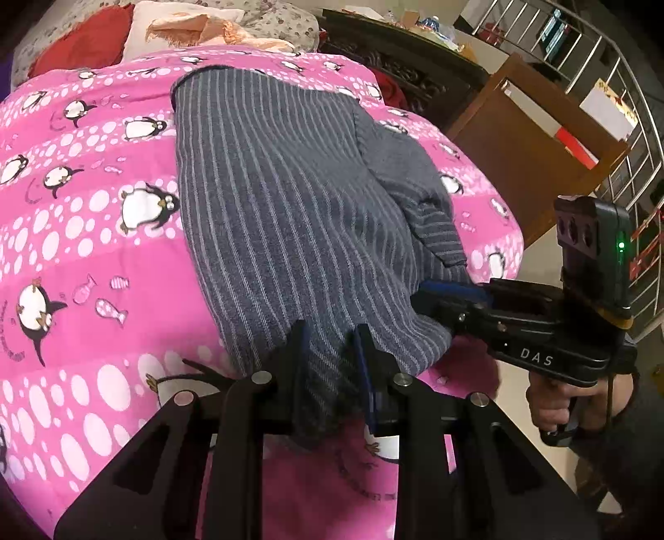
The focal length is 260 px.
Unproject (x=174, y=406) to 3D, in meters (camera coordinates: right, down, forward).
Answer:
(-0.048, 0.041, 0.061)

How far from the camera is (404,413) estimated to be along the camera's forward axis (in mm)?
66

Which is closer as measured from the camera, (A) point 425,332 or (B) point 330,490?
(B) point 330,490

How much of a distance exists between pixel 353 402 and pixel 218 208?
12.5 centimetres

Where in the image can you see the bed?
[83,249]

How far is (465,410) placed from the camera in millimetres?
64

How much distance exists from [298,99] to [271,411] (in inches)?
9.48

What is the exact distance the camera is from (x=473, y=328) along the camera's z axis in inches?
5.41

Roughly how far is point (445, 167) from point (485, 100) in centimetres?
37.3

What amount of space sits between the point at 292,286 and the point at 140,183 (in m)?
0.16

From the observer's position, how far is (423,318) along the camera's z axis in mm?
164

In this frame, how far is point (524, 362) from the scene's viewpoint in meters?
0.10

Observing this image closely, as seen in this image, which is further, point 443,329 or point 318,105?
point 318,105

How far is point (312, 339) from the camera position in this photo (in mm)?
121

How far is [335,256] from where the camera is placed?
0.14 m

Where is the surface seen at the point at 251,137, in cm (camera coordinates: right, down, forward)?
(-5.4, -9.3, 15.4)

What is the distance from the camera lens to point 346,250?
5.57 inches
